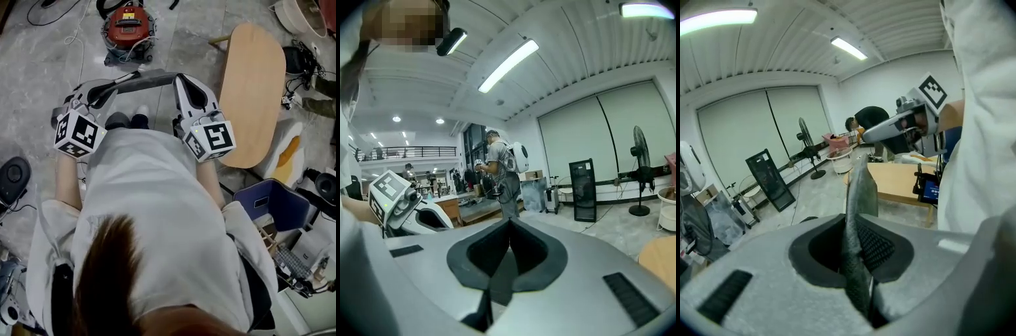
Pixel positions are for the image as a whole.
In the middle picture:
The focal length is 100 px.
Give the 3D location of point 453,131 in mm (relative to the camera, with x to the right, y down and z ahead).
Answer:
(-4233, -2814, 6856)

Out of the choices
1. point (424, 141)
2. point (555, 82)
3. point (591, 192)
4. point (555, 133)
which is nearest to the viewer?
point (591, 192)

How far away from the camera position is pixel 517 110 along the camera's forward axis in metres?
2.925

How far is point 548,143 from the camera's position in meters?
2.778

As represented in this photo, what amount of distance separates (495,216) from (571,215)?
167.3cm

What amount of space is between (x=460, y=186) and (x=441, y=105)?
17.330 ft

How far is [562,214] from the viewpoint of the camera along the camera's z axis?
1.857 meters

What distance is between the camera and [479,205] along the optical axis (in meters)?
2.690

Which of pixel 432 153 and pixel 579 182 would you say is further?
pixel 432 153

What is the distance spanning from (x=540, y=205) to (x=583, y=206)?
103.6cm

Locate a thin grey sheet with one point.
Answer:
[506, 276]

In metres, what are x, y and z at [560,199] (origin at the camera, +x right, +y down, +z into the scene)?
(1.380, 0.827, 2.367)

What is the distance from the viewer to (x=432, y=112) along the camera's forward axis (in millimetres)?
1836

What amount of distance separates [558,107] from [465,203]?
3904 mm

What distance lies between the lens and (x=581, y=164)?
140.0cm

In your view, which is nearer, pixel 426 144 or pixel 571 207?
pixel 571 207

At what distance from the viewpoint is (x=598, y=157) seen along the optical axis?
1.879 metres

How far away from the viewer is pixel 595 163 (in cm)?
193.4
